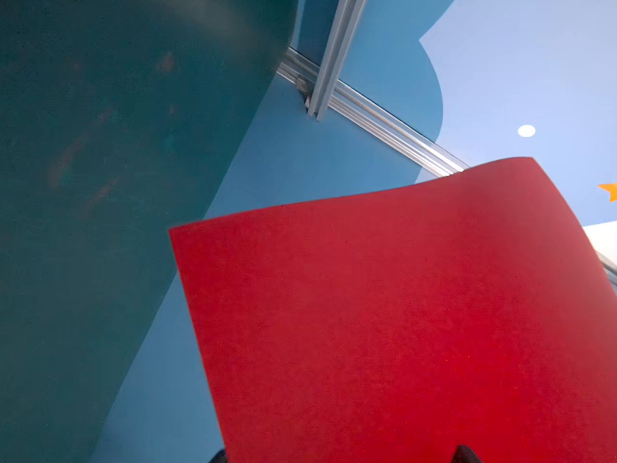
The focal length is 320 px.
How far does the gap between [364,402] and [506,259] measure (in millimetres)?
74

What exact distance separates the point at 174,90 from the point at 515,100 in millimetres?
448

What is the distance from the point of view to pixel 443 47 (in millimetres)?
442

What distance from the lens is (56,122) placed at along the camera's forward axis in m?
0.176

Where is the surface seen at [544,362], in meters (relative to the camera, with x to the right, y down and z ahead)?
(0.082, 0.042, 0.100)

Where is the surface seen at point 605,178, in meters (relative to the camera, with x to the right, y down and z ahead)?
(0.493, -0.082, 0.487)

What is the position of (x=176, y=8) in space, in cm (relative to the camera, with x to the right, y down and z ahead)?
(-8.2, -13.1, 23.1)

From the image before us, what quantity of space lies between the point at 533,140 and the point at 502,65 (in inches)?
5.74

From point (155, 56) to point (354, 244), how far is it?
193 millimetres

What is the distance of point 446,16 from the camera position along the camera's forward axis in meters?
0.406

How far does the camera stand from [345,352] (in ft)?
0.332

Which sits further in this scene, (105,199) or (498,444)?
(105,199)

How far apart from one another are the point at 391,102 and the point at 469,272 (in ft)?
1.710

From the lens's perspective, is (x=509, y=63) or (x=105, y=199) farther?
(x=509, y=63)

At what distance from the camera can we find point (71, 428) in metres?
0.364

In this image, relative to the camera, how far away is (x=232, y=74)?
38.1 cm

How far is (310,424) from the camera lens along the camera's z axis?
9.2 centimetres

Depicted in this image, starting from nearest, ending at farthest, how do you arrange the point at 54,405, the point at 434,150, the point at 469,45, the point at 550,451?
the point at 550,451 → the point at 54,405 → the point at 469,45 → the point at 434,150

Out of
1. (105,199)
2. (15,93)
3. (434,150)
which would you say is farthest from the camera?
(434,150)

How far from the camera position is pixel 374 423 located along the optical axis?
92 mm

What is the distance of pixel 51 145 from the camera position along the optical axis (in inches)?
7.07

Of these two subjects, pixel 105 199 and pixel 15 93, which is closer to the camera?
pixel 15 93

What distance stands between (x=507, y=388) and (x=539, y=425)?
14 millimetres
